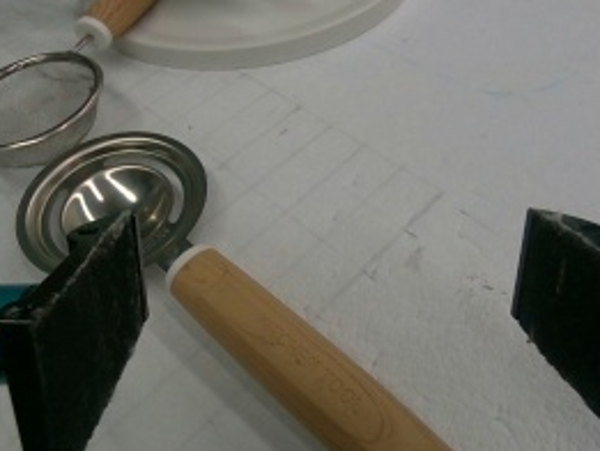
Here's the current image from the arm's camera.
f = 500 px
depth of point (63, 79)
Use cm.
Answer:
Approximately 23.2 cm
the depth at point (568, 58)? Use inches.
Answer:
Approximately 9.4 in
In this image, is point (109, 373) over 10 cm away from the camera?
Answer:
No
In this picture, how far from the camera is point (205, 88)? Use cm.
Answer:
Approximately 24.5 cm
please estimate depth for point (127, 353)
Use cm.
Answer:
Approximately 8.8 cm
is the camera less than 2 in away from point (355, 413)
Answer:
No
